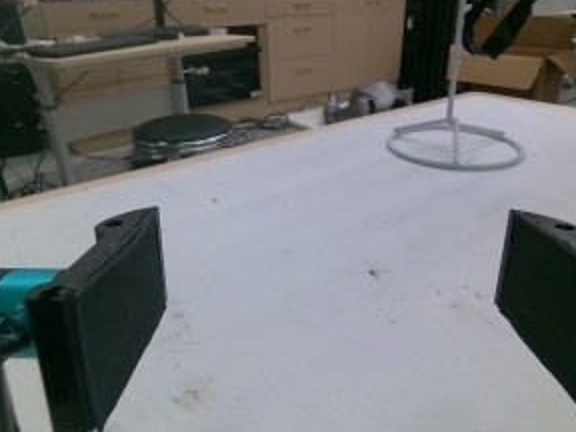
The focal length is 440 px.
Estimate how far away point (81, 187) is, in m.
0.390
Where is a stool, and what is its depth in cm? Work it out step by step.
Location: (175, 137)
Edges: (134, 146), (230, 124)
Apparent span = sqrt((230 - 134)**2 + (146 - 124)**2) = 98 px
True span ~ 29.5 cm
Depth = focal length * true span / apparent span = 440 * 29.5 / 98 = 132.4 cm
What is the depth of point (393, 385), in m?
0.187
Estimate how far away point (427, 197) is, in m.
0.355
